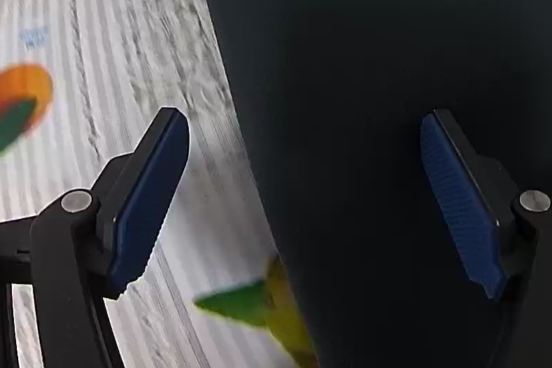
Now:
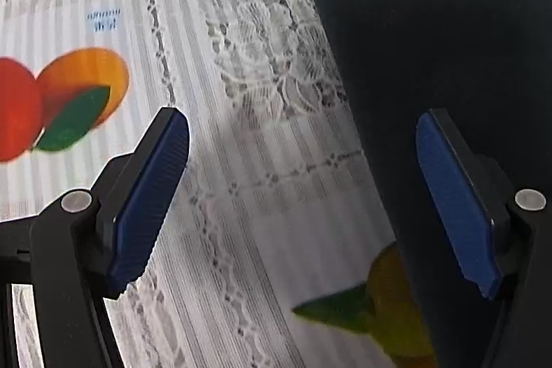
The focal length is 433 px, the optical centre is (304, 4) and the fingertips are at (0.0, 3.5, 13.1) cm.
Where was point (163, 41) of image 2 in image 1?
[83, 54]
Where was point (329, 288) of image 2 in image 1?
[229, 282]
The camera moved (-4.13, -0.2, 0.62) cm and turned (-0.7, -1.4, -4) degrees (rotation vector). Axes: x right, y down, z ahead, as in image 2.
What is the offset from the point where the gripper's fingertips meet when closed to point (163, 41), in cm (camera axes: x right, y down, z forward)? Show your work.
In image 1: (83, 54)
Lens distortion: too large to triangulate
Depth by eye ≈ 18.9 cm
Right of the camera ≈ -6.4 cm
Down from the camera ≈ 1.7 cm
From the fingertips = (right, down, depth) - fingertips = (-6.4, 1.7, 18.9) - (0.0, 3.5, 13.1) = (-6.4, -1.8, 5.8) cm
If I closed now, would that point be between the fingertips? no
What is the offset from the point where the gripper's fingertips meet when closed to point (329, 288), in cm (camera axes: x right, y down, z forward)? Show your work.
In image 1: (229, 282)
Lens distortion: too large to triangulate
Depth by eye ≈ 13.1 cm
Right of the camera ≈ 0.9 cm
Down from the camera ≈ 10.2 cm
From the fingertips = (right, down, depth) - fingertips = (0.9, 10.2, 13.1) - (0.0, 3.5, 13.1) = (0.9, 6.7, 0.0) cm
If I closed now, would that point be between the fingertips? no
